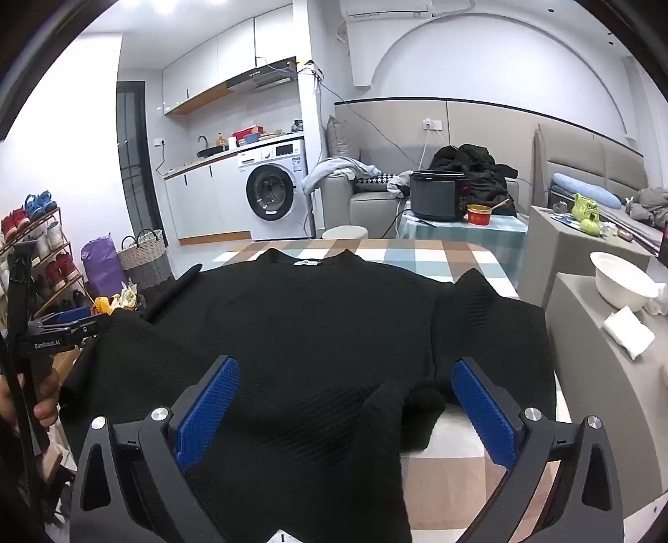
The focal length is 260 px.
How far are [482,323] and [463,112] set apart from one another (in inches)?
93.14

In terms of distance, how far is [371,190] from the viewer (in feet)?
5.65

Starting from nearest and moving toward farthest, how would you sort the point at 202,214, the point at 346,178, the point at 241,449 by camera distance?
the point at 241,449 < the point at 346,178 < the point at 202,214

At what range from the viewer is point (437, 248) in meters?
0.51

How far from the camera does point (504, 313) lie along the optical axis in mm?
254

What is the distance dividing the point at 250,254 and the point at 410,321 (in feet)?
1.58

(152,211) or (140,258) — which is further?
(152,211)

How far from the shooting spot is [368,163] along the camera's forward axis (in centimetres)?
210.5

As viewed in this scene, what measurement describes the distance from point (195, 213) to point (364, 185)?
1757 mm

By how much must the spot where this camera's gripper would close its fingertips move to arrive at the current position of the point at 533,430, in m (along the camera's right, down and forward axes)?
(0.055, 0.006, -0.077)

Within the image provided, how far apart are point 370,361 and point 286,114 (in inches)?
100.60

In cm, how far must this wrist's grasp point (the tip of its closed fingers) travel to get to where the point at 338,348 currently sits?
13.7

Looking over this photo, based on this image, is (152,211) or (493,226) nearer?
(493,226)

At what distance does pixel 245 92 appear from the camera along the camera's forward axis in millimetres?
1905

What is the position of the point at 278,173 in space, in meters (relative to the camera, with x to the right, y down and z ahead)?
(-0.514, -0.876, 1.790)

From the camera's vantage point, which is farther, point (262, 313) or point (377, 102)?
point (377, 102)

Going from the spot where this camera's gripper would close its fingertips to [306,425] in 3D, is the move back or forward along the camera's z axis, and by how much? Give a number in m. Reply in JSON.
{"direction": "forward", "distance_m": 0.046}

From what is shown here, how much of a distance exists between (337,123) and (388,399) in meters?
2.06

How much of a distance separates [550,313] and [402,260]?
28.4 cm

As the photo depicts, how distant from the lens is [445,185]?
3.087 feet

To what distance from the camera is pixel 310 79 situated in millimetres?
1454

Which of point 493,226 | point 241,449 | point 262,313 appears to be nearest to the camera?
point 241,449

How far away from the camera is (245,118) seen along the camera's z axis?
6.836 ft

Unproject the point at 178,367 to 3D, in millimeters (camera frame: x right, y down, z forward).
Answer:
(-197, 94, 245)

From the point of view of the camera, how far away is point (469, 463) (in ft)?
0.46

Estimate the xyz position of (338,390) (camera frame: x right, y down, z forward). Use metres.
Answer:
(-0.006, 0.081, 0.192)

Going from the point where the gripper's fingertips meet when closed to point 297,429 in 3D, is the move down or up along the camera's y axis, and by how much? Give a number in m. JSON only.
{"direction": "down", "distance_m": 0.073}
